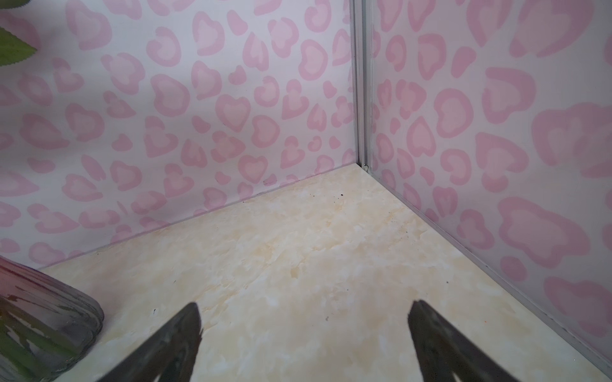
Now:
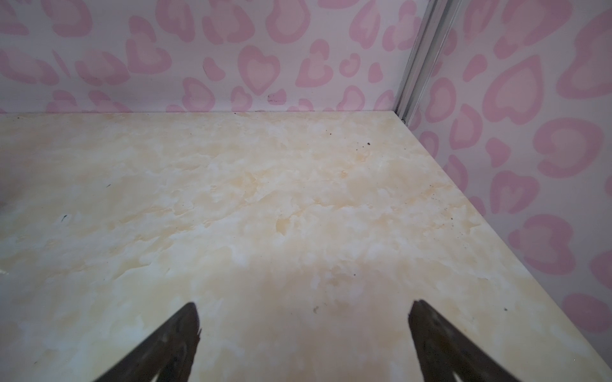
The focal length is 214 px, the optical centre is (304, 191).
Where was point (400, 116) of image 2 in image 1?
[362, 163]
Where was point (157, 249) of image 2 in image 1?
[219, 312]
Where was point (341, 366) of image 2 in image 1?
[348, 346]
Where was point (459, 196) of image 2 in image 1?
[410, 214]
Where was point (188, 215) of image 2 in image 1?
[232, 285]
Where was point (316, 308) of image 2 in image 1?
[327, 318]
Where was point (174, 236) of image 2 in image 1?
[227, 301]
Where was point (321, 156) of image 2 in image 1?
[310, 215]
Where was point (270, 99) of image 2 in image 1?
[265, 183]
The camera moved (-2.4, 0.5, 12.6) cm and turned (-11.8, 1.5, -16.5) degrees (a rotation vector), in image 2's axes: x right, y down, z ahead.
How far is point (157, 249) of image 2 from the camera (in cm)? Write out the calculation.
Same point in image 1: (219, 312)
Lens distortion: small, but non-square pixels can throw off triangulation
Estimated depth ≈ 20.2 cm
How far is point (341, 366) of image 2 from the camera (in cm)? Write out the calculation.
Same point in image 1: (348, 346)
Lens distortion: small, but non-square pixels can throw off triangulation
Estimated depth ≈ 15.2 cm
